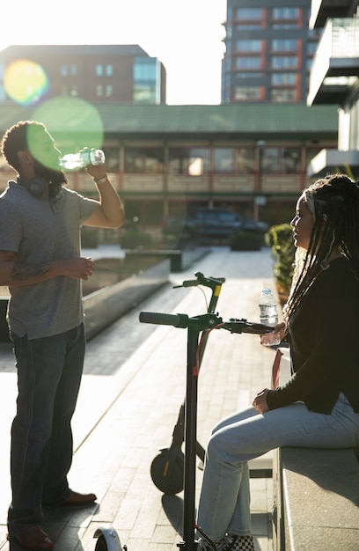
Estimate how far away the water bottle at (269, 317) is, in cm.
393.8
